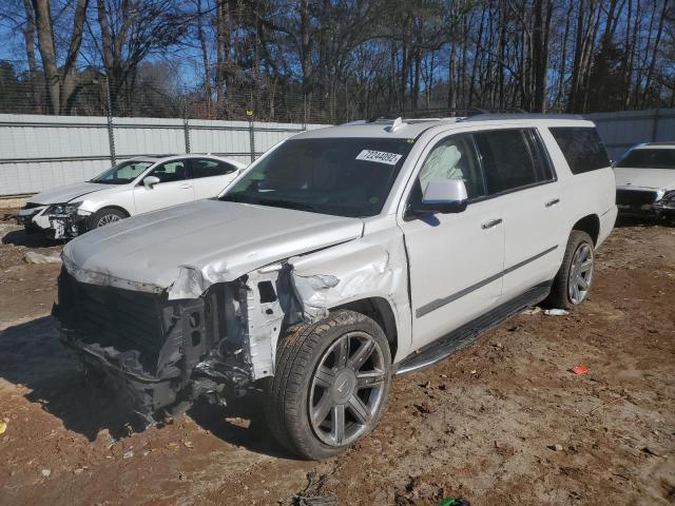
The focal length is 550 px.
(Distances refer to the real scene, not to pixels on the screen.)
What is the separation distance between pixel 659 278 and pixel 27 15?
23.0 metres

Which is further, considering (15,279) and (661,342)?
(15,279)

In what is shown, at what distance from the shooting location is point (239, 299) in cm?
270

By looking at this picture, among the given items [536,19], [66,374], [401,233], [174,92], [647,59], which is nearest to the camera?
[401,233]

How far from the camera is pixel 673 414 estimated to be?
11.6 ft

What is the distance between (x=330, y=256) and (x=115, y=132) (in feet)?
46.7

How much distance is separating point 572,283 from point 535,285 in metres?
0.80

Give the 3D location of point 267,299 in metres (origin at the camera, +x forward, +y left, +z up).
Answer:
(2.77, 0.36, -0.24)

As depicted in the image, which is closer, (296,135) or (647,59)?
(296,135)

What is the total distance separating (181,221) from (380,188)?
1300 mm

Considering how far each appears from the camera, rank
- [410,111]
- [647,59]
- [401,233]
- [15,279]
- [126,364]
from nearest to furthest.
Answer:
[126,364] < [401,233] < [410,111] < [15,279] < [647,59]

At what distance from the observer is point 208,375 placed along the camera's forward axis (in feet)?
9.01

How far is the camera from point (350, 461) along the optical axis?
307 centimetres

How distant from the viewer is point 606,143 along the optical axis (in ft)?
66.5

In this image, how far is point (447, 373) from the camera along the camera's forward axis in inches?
165

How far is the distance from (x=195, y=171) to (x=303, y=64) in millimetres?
19884

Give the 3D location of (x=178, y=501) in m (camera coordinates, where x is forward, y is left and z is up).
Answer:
(2.76, 0.80, -1.25)

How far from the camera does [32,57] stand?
21.4 m

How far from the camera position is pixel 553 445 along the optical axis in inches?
126

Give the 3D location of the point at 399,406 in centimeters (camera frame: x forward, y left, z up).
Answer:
(369, -42, -103)

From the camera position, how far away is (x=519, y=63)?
36312 millimetres

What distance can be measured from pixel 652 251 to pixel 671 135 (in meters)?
12.3
